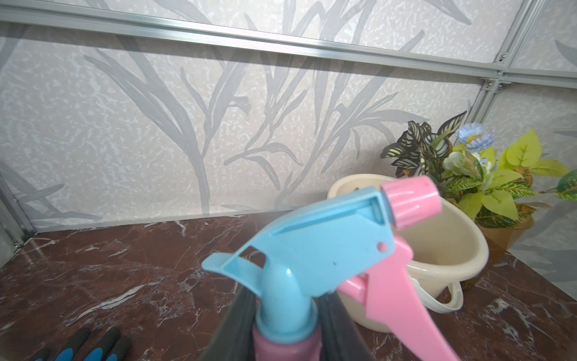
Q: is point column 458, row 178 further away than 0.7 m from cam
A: No.
